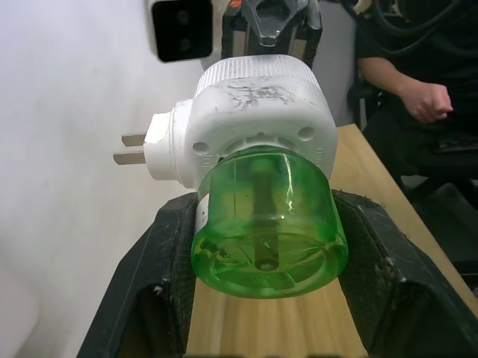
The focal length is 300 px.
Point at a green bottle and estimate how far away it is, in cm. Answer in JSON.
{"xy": [269, 242], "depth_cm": 6.9}
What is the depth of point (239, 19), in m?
0.14
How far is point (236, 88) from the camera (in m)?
0.09
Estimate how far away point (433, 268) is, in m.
0.06
